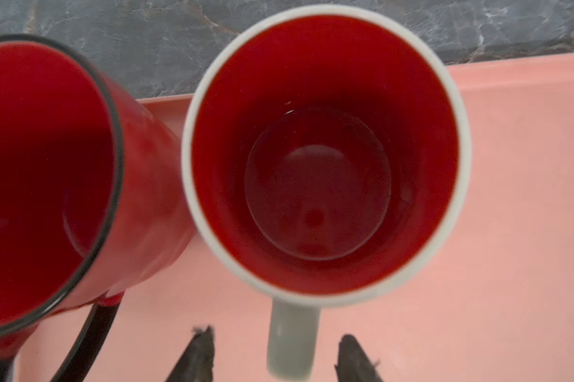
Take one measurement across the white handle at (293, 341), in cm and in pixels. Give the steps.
True span ~ 1.5 cm
Edges: (268, 338), (315, 344)
Apparent span = sqrt((315 - 268)**2 + (344 - 338)**2) = 47 px
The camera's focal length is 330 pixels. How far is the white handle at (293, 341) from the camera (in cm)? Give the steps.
Depth = focal length * true span / apparent span = 330 * 1.5 / 47 = 10.5 cm
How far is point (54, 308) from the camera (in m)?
0.09
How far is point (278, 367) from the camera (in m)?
0.10
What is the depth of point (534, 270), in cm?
15.6
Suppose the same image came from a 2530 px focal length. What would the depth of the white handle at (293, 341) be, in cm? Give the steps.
Depth = focal length * true span / apparent span = 2530 * 1.5 / 47 = 80.7 cm
